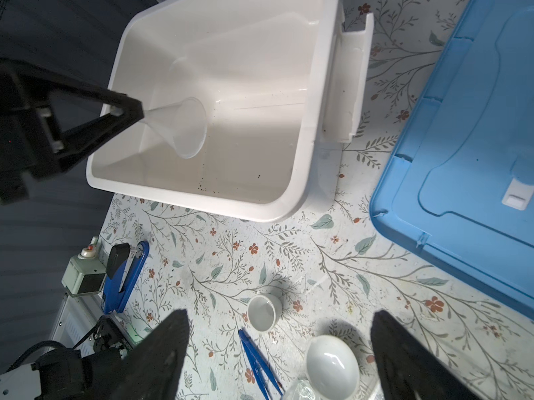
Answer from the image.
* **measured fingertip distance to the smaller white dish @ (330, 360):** 23.5 centimeters.
